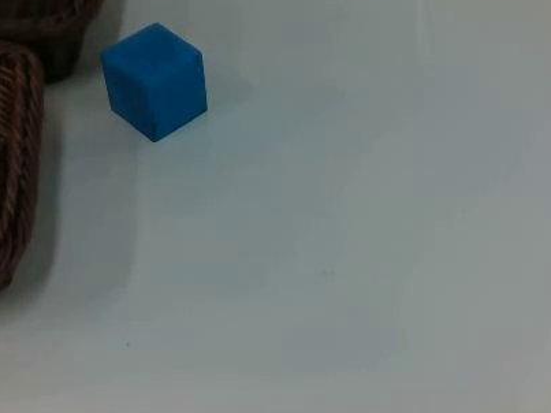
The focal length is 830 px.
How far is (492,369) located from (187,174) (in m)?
0.233

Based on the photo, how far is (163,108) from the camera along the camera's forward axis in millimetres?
560

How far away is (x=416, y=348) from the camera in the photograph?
1.493 feet

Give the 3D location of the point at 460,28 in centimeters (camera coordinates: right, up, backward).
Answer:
(14.3, 13.8, -66.1)

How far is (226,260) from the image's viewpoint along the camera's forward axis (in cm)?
50.1

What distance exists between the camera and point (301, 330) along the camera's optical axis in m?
0.464

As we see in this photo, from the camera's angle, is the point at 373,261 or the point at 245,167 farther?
the point at 245,167

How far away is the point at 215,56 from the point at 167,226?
0.174m

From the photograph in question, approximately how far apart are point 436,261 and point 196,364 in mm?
157

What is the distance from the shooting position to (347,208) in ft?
1.737

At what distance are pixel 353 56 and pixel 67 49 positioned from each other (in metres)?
0.208

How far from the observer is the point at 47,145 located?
573 mm

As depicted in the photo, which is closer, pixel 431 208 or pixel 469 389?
pixel 469 389

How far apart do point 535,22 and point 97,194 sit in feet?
1.199

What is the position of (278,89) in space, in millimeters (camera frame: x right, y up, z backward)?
(2, 85, -612)

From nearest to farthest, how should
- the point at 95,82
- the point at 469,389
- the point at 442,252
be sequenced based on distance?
the point at 469,389 < the point at 442,252 < the point at 95,82

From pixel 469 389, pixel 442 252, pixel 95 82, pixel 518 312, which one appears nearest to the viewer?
pixel 469 389

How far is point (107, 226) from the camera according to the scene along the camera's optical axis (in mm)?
521

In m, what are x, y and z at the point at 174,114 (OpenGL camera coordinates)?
(-0.069, 0.062, -0.571)

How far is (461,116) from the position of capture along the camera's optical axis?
0.589 metres

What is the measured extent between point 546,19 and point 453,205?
0.221m

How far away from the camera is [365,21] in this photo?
66.8 centimetres

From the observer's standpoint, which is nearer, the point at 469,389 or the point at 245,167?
the point at 469,389
